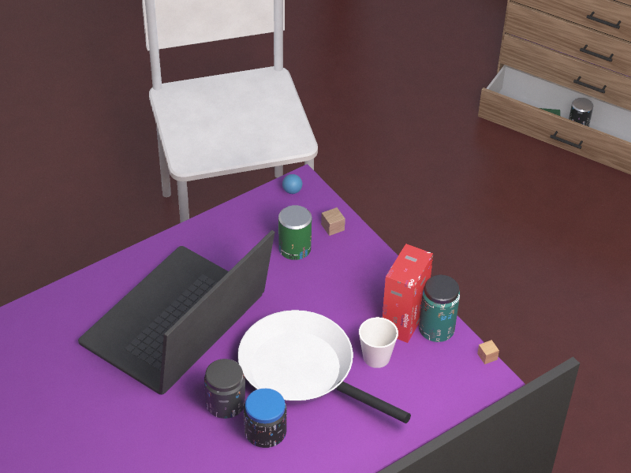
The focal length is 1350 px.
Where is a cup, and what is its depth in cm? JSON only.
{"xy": [378, 340], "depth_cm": 286.6}
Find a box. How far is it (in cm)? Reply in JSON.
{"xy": [406, 289], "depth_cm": 277.3}
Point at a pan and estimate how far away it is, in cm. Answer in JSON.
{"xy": [303, 359], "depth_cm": 284.9}
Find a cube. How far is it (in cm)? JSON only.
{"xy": [487, 351], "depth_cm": 283.8}
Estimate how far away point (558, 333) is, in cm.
405.6
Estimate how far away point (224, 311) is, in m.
2.818
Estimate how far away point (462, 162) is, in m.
4.567
